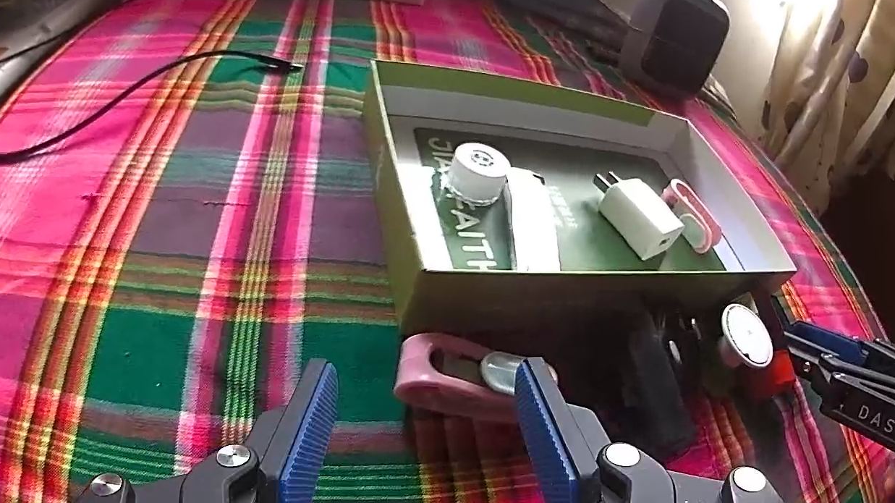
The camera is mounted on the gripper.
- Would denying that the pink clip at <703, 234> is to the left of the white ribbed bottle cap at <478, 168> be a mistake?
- no
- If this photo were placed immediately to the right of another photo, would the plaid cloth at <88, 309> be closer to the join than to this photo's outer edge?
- yes
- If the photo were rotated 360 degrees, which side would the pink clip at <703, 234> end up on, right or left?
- right
